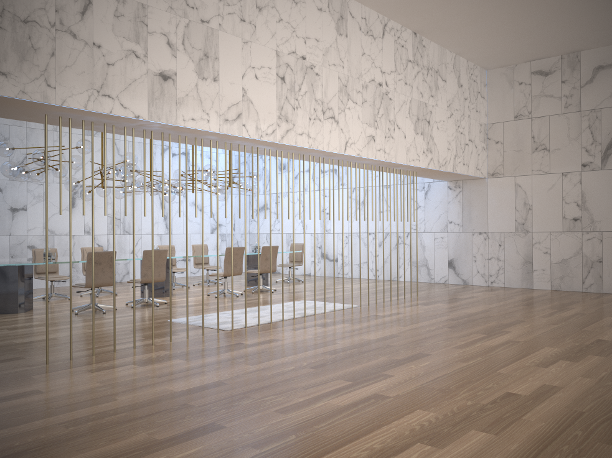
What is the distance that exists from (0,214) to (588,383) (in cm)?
1206

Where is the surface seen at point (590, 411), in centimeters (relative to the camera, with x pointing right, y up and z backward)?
(200, -128, -389)

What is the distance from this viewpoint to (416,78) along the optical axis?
406 inches

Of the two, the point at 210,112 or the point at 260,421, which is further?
the point at 210,112

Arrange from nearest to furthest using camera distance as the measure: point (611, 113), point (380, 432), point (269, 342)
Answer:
1. point (380, 432)
2. point (269, 342)
3. point (611, 113)

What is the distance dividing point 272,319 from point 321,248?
819 centimetres

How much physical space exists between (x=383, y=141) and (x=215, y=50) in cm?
377

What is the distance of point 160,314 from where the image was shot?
8698 mm

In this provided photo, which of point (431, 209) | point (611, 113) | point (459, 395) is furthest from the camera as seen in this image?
point (431, 209)

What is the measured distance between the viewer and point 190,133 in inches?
266

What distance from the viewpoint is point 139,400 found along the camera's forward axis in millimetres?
4200

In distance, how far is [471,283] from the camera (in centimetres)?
1301

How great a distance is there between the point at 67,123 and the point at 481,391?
16.5ft

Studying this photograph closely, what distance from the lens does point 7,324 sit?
778 cm

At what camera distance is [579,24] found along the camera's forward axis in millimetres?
9983

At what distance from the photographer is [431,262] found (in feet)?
44.9

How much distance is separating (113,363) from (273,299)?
17.1ft

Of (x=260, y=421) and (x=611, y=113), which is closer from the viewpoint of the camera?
(x=260, y=421)

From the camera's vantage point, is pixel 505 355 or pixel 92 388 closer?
pixel 92 388

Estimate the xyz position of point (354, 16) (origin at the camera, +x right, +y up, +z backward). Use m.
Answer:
(0.78, 3.41, -8.86)

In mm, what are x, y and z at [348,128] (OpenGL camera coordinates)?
(678, 1582, -8715)

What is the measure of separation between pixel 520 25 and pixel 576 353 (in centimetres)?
666

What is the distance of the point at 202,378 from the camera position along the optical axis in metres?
4.82
